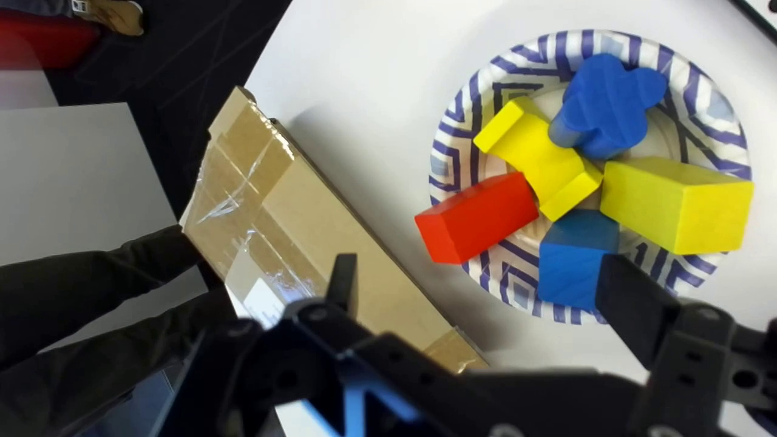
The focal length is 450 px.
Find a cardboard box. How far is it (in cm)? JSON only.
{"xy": [340, 224], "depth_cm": 27.1}
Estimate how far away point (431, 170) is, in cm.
25.4
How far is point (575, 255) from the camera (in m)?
0.20
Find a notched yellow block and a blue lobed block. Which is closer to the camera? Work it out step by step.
Notched yellow block: pixel (539, 158), depth ≈ 22.6 cm
Blue lobed block: pixel (607, 107), depth ≈ 18.9 cm
Compare the depths: 18.9 < 22.6
Answer: blue lobed block
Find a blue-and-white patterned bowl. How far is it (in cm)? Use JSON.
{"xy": [450, 164], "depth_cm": 24.8}
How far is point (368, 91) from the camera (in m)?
0.30
